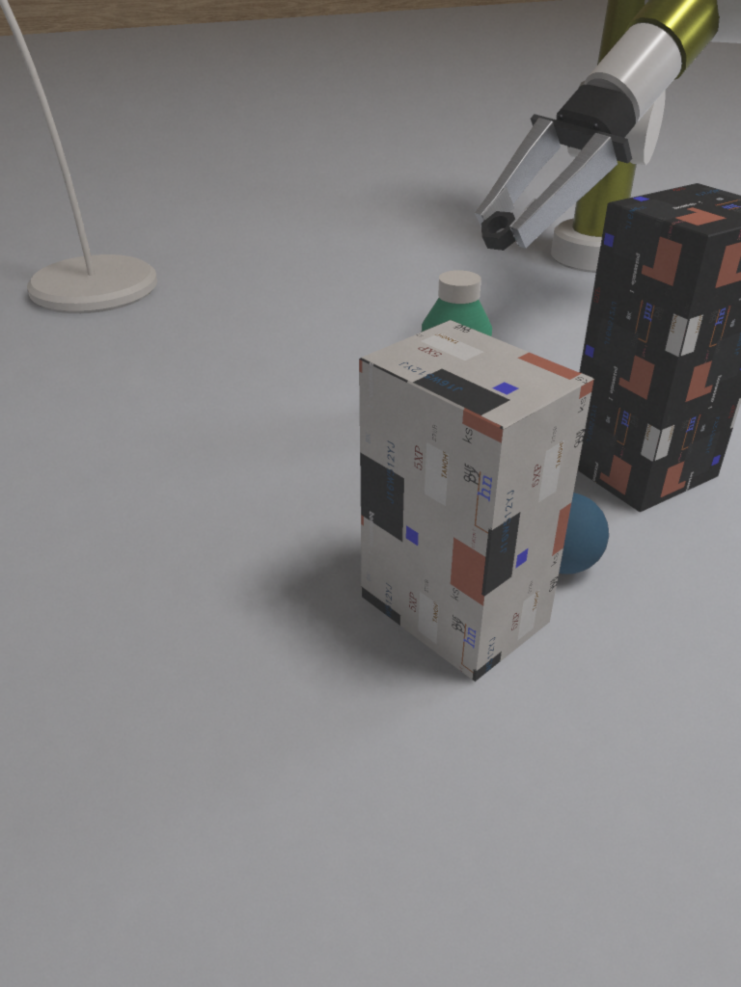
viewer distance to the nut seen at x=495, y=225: 62.7 cm
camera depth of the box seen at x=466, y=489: 36.6 cm
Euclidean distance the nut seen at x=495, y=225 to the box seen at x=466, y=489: 33.9 cm
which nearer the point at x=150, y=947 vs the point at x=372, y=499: the point at x=150, y=947
